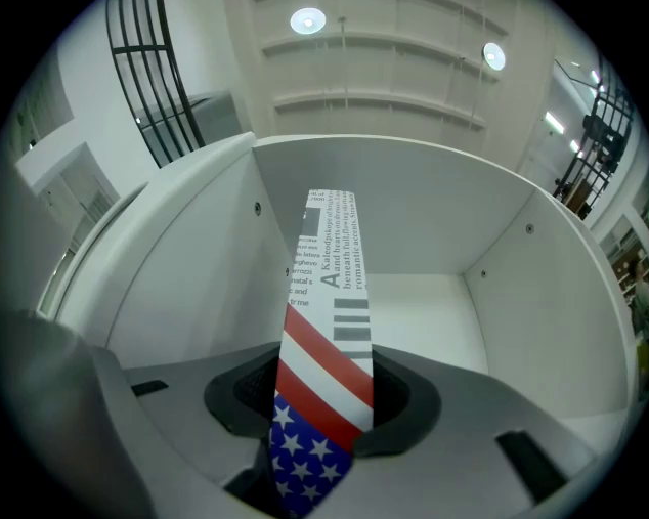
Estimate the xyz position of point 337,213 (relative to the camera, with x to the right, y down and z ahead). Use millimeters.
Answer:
(9, -34, 113)

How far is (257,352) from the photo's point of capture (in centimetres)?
7.3

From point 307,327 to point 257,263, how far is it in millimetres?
114

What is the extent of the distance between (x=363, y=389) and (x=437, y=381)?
0.033 metres

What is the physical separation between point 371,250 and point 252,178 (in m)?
0.198

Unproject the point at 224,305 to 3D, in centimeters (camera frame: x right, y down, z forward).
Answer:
(-7.8, 3.6, 10.7)

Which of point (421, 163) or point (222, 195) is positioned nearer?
point (222, 195)

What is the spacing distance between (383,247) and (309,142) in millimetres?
182

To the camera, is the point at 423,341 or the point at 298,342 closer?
the point at 298,342

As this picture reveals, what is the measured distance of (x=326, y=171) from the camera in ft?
0.510

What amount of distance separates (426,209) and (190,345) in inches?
10.56

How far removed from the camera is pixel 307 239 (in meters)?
0.102

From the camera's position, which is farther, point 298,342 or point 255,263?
point 255,263

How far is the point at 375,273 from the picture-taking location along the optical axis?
0.310 m

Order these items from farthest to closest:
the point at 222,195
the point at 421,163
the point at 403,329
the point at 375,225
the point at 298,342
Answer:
the point at 403,329 → the point at 375,225 → the point at 421,163 → the point at 222,195 → the point at 298,342

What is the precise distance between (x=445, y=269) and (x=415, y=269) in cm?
7.3

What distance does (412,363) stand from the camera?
0.195ft

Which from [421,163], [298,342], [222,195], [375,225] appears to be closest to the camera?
[298,342]

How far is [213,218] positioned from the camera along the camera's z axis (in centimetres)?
9.5

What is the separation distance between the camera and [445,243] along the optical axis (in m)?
0.222

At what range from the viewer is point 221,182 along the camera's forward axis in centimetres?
9.9

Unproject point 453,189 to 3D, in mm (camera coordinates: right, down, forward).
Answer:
(159, -86, 151)

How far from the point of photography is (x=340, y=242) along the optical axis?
10.2cm
